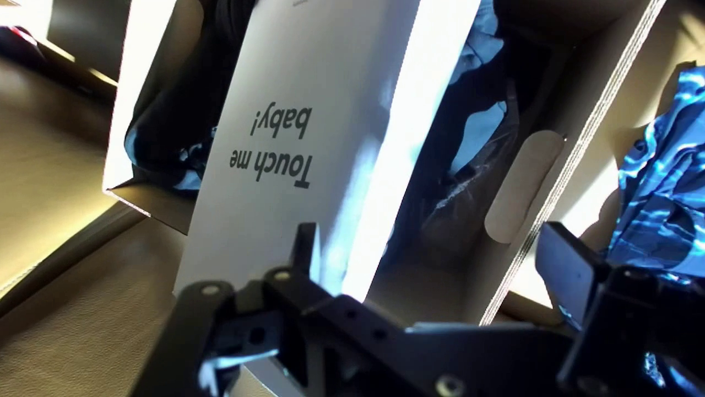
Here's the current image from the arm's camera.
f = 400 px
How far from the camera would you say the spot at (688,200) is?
Looks like 56.6 cm.
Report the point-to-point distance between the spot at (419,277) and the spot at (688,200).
Straight line: 40.5 cm.
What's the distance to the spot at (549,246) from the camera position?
Approximately 15.1 cm.
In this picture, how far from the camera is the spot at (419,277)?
The spot at (419,277) sits about 49.5 cm away.
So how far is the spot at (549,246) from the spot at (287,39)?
Close to 26.2 cm.
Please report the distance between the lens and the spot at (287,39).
Maybe 32.7 cm.
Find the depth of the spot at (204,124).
42.8 cm from the camera.
